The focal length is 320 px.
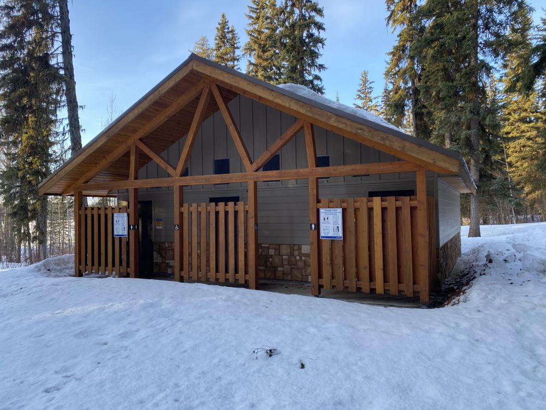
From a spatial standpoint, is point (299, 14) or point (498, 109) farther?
point (299, 14)

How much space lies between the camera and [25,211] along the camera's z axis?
1495 cm

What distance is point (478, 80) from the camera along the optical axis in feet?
54.8

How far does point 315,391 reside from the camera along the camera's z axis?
2736 millimetres

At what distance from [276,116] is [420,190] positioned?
4530 mm

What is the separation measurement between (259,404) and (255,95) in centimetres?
574

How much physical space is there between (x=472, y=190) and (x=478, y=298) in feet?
22.1

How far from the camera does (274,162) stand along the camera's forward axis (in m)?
8.70

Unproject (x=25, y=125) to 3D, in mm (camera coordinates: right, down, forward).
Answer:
(-11549, -3713, 14828)

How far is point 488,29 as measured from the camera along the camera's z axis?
16.6 metres

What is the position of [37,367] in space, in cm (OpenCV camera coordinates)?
(-239, 164, 321)

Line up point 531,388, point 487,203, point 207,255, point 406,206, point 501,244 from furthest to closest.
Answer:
1. point 487,203
2. point 501,244
3. point 207,255
4. point 406,206
5. point 531,388

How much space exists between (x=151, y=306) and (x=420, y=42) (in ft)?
62.5

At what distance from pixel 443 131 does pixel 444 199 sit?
10619 mm

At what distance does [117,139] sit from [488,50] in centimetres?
1853

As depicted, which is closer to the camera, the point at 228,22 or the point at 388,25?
the point at 388,25

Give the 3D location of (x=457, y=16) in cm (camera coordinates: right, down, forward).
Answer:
(939, -961, 1616)

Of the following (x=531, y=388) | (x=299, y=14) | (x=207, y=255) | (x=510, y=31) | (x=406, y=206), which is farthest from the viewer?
(x=299, y=14)

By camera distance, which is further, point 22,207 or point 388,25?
point 388,25

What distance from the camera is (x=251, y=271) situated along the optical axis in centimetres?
674

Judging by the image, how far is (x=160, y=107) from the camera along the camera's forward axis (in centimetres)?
774

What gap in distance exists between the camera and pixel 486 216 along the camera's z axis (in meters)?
31.9

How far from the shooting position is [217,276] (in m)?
7.16
